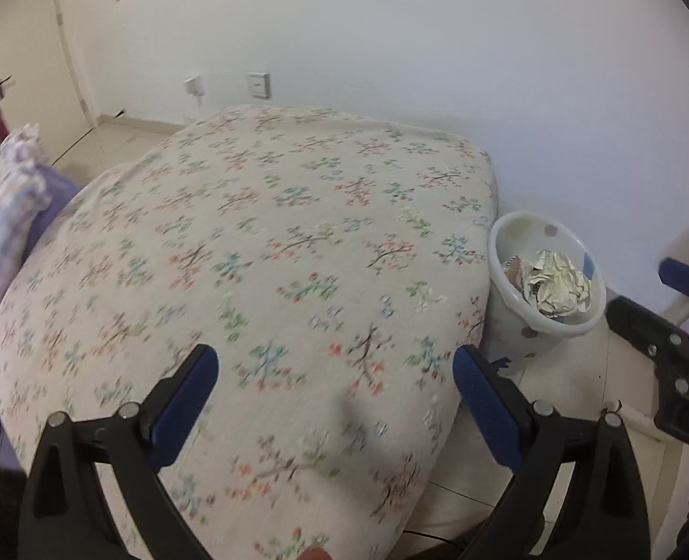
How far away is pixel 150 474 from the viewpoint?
1.67 inches

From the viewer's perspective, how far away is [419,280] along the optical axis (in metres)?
0.266

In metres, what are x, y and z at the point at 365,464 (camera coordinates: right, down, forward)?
(0.015, 0.127, 0.172)

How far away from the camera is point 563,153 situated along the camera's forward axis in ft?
1.447

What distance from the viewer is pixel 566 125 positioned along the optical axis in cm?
39.5

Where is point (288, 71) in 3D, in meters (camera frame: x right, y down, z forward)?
(-0.152, -0.583, 0.657)

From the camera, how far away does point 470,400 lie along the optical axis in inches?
3.67

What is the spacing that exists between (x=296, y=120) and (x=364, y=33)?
31.1cm

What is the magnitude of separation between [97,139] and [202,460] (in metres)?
2.508

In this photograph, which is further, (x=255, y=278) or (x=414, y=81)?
(x=414, y=81)

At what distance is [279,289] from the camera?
25.7 centimetres

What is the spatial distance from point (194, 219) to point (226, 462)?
0.901ft

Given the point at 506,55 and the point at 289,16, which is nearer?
the point at 506,55

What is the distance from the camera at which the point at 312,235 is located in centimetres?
30.4

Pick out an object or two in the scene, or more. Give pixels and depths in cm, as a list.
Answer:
- crumpled paper [559, 287]: 26.5 cm
- bin [528, 320]: 25.8 cm
- flowered cover [271, 263]: 27.7 cm
- switch plate [257, 85]: 73.3 cm

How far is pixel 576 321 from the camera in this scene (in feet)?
0.915

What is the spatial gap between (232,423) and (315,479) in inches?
2.91

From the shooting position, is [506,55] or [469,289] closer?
[469,289]
